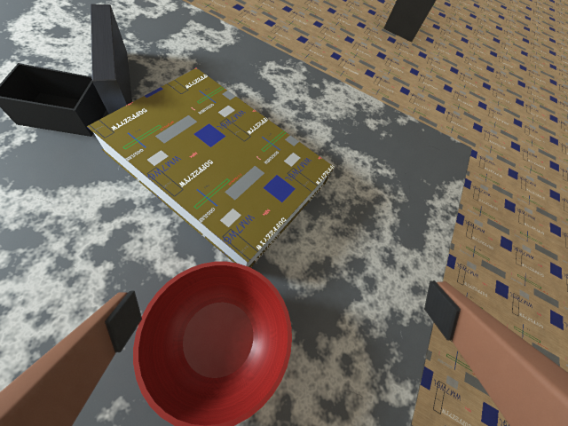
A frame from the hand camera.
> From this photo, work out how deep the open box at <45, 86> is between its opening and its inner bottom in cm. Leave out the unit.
3.2
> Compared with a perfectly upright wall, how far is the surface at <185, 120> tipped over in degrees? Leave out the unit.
90
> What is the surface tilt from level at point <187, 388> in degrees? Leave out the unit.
48
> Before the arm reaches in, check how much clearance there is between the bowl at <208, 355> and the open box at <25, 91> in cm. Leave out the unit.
18.2
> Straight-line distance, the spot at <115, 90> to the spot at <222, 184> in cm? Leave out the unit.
13.5
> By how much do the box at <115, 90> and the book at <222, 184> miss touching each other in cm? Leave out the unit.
0.8
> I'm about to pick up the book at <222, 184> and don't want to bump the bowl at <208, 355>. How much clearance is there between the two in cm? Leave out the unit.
0.5
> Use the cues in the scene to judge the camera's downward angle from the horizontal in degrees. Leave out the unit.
61
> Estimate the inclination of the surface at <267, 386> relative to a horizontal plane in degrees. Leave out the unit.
70
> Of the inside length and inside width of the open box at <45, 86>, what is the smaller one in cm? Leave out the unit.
4.3
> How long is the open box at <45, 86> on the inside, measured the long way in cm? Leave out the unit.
6.5
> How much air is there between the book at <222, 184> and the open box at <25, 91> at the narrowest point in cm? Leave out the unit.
2.0
